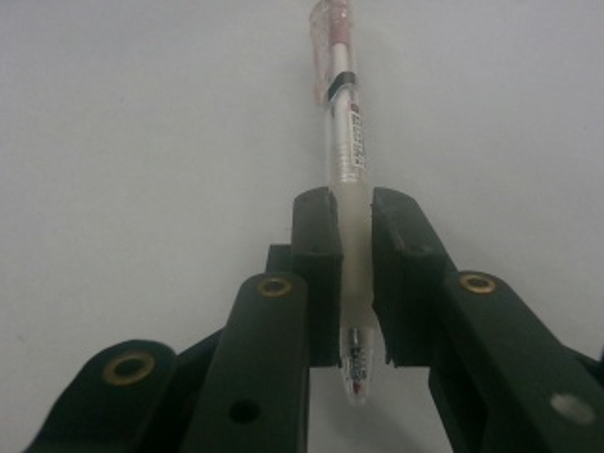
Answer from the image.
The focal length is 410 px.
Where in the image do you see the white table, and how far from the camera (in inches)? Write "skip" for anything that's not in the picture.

<65, 142>, 6.3 inches

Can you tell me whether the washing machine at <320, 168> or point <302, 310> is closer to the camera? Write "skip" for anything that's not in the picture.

skip

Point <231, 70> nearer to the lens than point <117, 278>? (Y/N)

N

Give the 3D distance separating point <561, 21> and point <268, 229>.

6.3 inches

